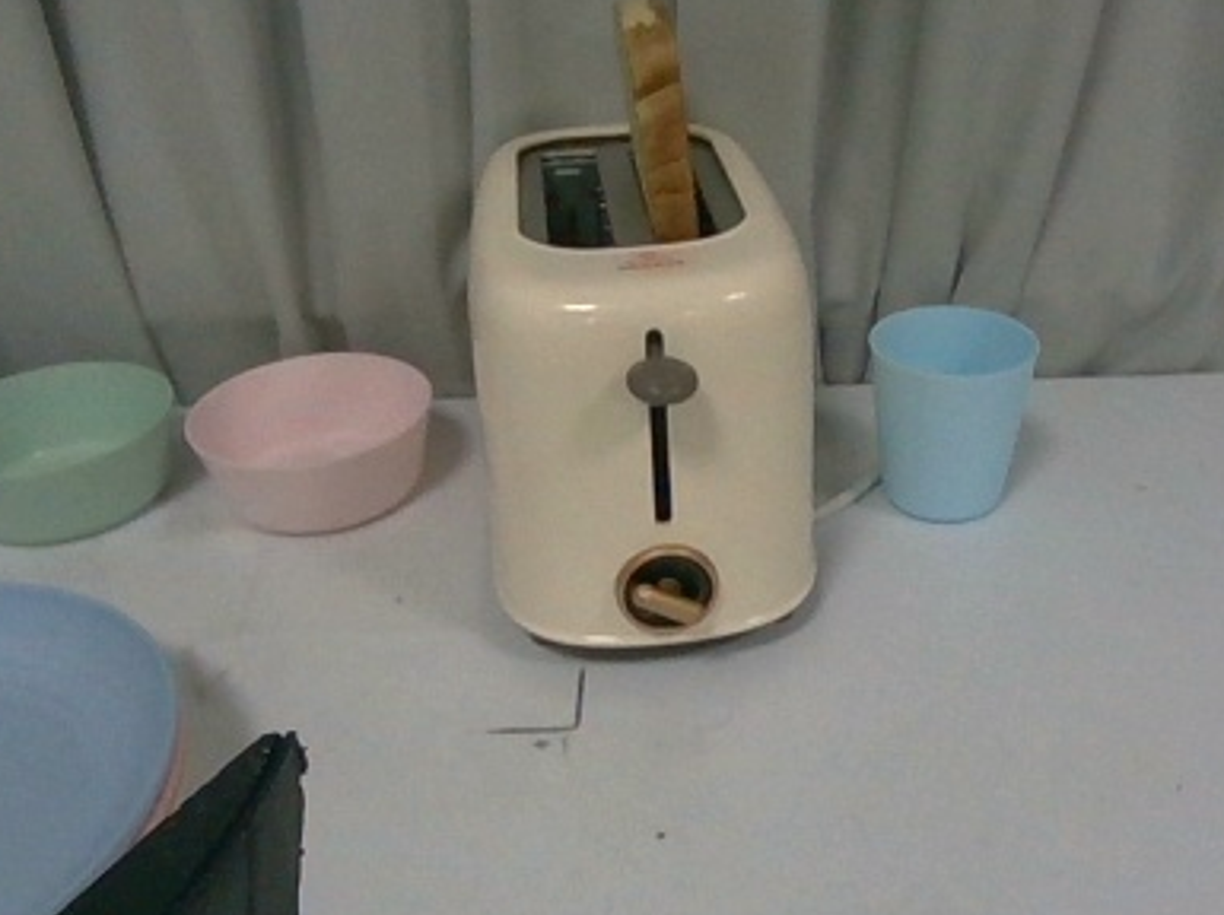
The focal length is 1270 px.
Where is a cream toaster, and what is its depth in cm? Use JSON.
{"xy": [640, 360], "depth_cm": 44.4}
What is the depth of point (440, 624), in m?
0.537
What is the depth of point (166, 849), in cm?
8.3
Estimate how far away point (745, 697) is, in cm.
49.1
